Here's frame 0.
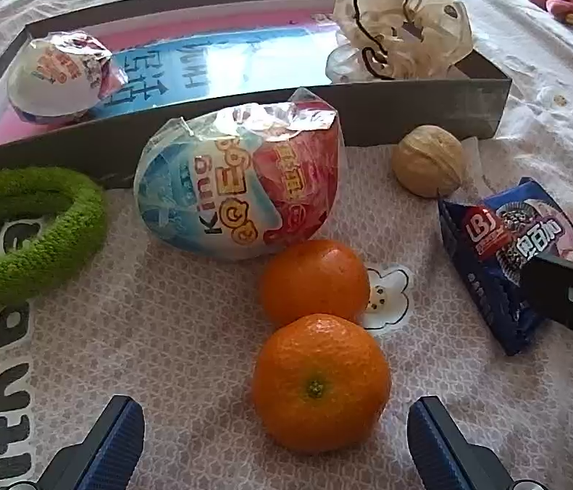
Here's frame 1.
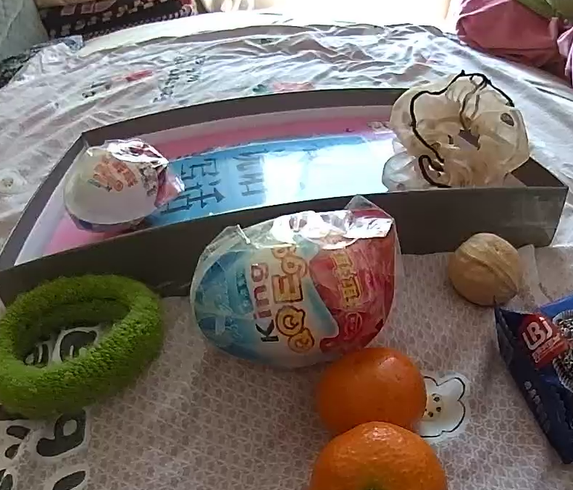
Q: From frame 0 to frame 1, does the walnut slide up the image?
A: no
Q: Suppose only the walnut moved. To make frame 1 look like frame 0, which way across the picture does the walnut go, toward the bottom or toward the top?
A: toward the top
